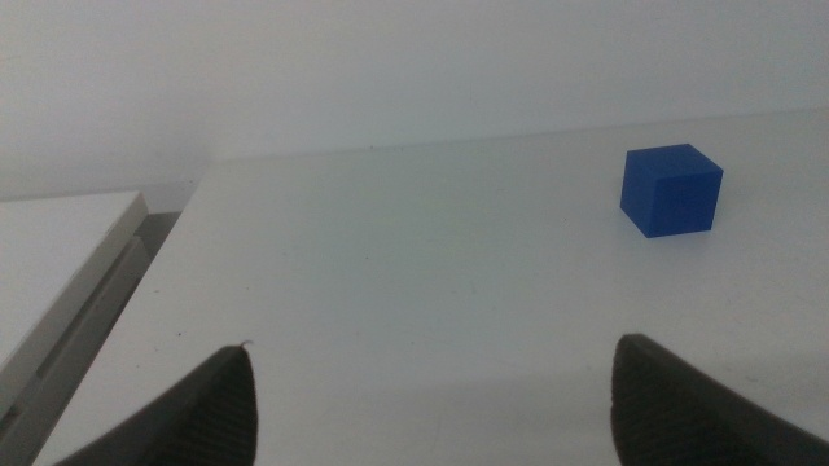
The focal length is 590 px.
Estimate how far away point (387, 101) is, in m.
0.585
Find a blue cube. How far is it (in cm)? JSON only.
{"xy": [671, 175], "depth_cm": 40.9}
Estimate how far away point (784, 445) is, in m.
0.075
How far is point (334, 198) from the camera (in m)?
0.526
